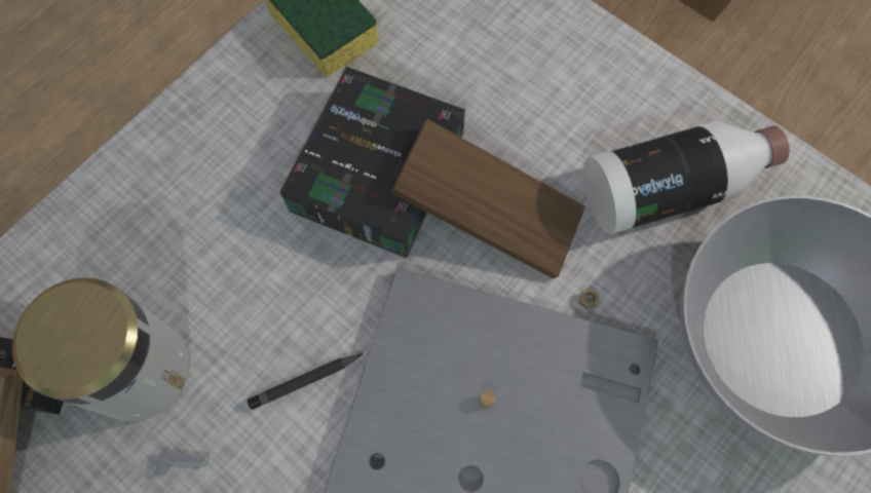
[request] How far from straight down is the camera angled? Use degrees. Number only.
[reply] 20
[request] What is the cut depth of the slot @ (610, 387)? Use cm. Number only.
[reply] 0.5
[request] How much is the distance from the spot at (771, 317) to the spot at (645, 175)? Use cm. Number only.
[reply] 14.3
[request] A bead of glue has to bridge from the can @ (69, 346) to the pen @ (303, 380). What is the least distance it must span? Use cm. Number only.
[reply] 4.7
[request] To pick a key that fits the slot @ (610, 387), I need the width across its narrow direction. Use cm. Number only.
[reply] 1.1
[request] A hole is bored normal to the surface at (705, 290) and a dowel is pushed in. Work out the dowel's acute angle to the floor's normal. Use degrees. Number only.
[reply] 47
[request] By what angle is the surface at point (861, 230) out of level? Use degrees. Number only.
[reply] 75
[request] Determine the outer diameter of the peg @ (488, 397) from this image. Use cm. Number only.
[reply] 1.0
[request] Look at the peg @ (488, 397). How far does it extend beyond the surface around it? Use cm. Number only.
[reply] 1.2
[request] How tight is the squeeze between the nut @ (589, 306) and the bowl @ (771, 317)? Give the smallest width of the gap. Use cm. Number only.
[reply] 6.1
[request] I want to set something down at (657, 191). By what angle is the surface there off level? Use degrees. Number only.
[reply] 37
